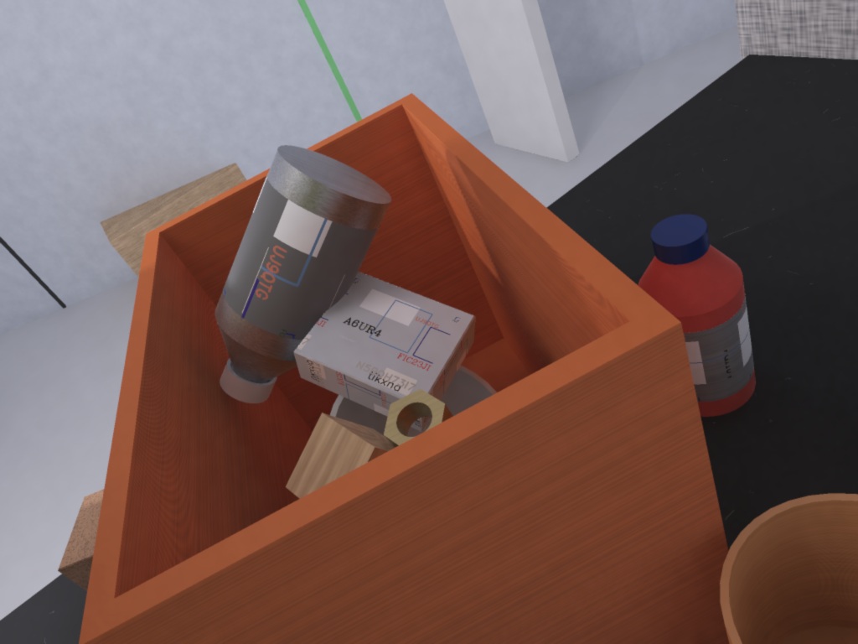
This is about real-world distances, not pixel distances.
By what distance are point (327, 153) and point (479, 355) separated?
214 millimetres

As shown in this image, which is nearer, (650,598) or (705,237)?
(650,598)

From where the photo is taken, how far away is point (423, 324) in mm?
341

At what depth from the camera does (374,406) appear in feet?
1.091

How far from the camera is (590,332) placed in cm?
25.7

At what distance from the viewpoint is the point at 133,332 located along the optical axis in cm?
33.0

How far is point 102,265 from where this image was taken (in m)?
3.218

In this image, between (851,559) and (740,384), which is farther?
(740,384)

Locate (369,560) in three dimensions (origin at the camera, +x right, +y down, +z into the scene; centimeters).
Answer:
(-1.9, 7.6, 20.7)

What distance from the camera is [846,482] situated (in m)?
0.360

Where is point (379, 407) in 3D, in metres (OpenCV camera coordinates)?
(-0.025, 0.044, 0.331)

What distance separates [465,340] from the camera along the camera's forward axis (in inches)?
13.52

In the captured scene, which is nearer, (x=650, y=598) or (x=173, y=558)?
(x=173, y=558)

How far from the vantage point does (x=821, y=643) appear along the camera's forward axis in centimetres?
30.6

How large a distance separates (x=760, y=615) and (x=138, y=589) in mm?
254

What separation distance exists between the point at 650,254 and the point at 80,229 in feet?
10.339

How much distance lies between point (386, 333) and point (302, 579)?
154 mm
